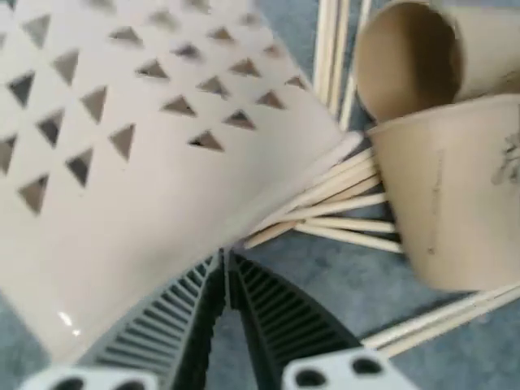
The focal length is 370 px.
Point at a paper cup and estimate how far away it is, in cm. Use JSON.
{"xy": [437, 191], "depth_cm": 15.5}
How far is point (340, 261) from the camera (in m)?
0.183
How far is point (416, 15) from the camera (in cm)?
18.2
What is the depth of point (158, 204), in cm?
15.3
